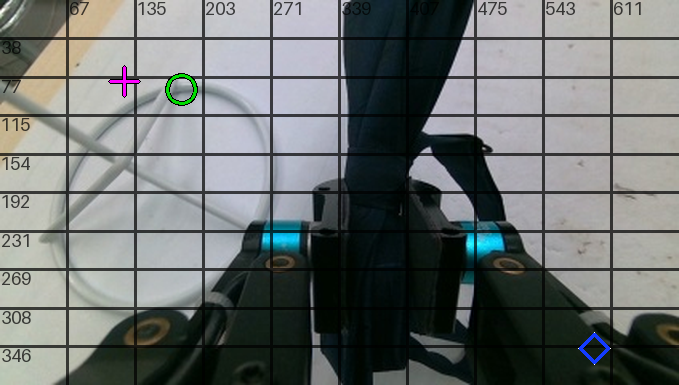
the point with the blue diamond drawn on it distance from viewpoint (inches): 1.8
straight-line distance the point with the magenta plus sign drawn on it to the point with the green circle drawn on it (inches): 1.9
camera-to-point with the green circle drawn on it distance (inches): 8.6
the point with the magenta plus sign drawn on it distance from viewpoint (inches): 9.2
